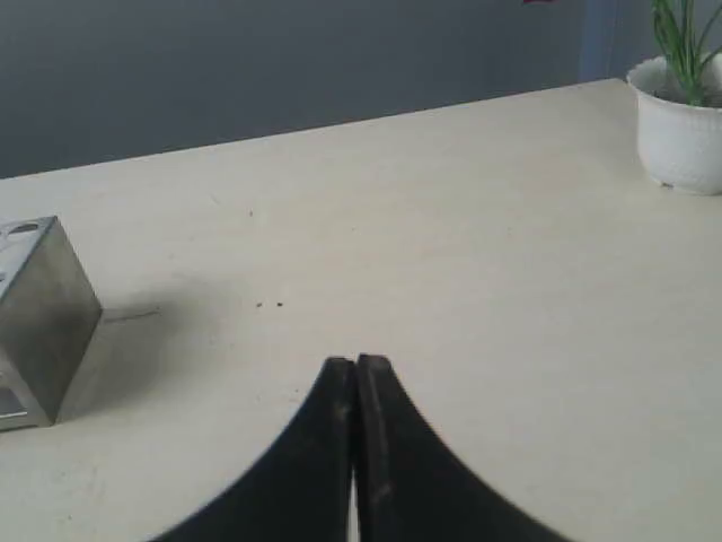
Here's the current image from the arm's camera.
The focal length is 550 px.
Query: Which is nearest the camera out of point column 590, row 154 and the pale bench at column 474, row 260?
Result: pale bench at column 474, row 260
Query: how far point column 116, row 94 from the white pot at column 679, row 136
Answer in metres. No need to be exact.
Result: 0.81
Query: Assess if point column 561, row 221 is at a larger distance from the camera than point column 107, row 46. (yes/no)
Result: no
